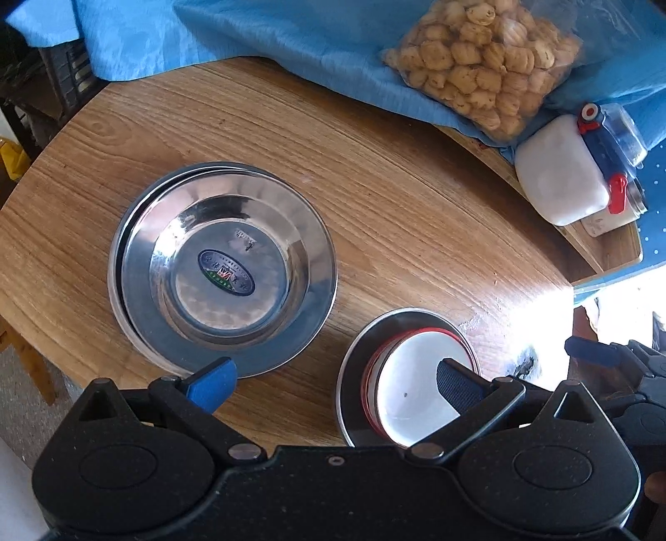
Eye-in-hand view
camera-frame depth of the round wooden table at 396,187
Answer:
31.2 cm.
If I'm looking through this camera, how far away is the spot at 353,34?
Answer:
25.8 cm.
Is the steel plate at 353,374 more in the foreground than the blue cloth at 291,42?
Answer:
Yes.
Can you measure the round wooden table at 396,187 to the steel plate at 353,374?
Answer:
20.5 cm.
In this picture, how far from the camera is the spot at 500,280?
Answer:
33.4 cm.
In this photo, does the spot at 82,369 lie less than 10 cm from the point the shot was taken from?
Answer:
No.
